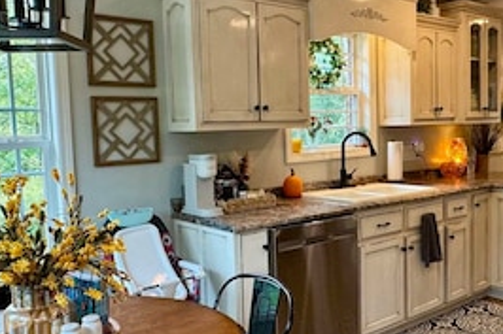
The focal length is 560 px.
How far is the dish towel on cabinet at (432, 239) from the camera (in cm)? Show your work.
Opposite edges: (427, 212), (432, 264)
Real span ≈ 34.3 cm
Apparent span = √((432 - 427)² + (264 - 212)²) = 52 px
Distance = focal length · real span / apparent span = 560 · 34.3 / 52 = 369.4 cm
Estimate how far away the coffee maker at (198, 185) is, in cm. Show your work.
Opposite edges: (200, 154), (201, 217)
Real span ≈ 34.6 cm
Apparent span = √((201 - 200)² + (217 - 154)²) = 63 px
Distance = focal length · real span / apparent span = 560 · 34.6 / 63 = 307.6 cm
